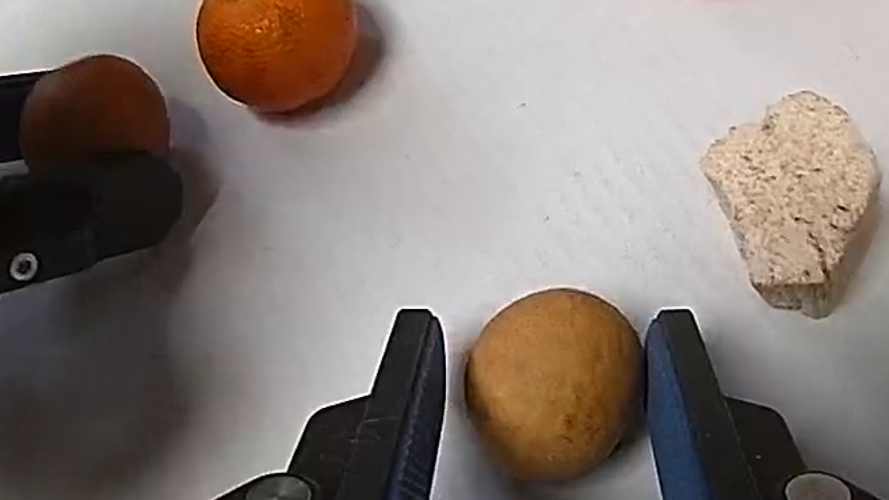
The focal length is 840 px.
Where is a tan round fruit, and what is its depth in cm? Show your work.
Location: (557, 365)
Endpoints: (553, 289), (553, 480)
Size in pixels = 480 − 289 = 191 px
Real size ≈ 2.8 cm
Distance = focal length × real size ÷ size in pixels = 840 × 2.8 ÷ 191 = 12.3 cm
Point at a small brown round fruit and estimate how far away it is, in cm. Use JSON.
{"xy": [90, 109], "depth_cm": 14.3}
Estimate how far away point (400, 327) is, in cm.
11.5
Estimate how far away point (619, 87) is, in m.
0.160
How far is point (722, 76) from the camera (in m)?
0.158
